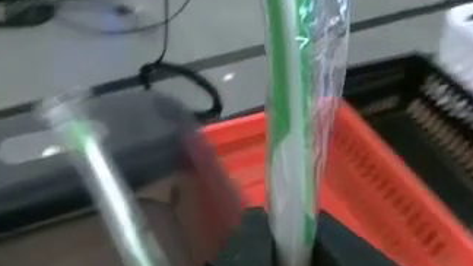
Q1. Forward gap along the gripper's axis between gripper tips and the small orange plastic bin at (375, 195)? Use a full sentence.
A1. The approach-axis offset between the TCP and the small orange plastic bin at (375, 195) is 6.7 inches.

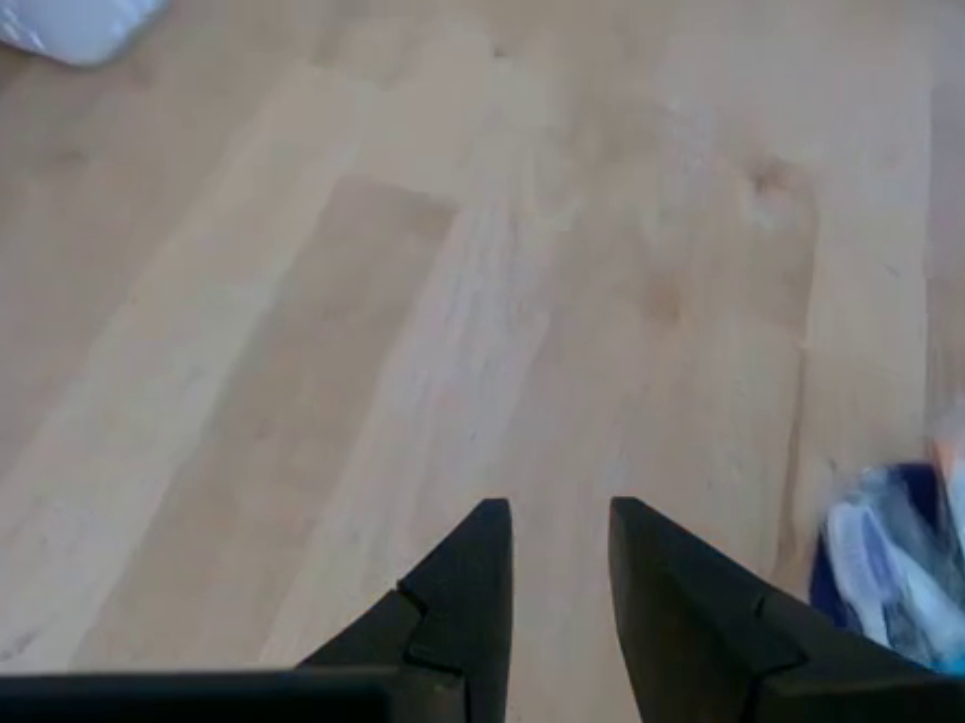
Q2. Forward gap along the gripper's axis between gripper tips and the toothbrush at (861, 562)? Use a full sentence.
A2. The approach-axis offset between the TCP and the toothbrush at (861, 562) is 3.5 inches.

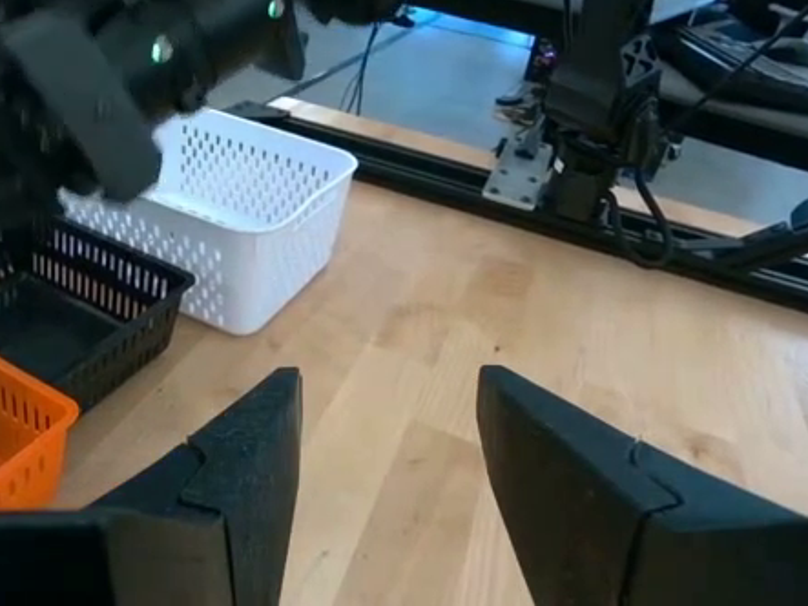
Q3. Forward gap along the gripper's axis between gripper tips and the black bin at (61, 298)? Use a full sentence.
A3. The approach-axis offset between the TCP and the black bin at (61, 298) is 10.6 inches.

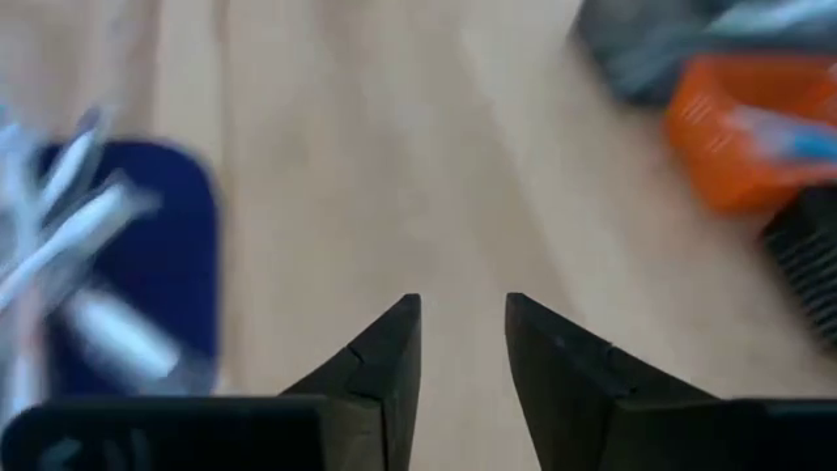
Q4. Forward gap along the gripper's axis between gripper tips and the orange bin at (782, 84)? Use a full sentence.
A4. The approach-axis offset between the TCP and the orange bin at (782, 84) is 10.6 inches.

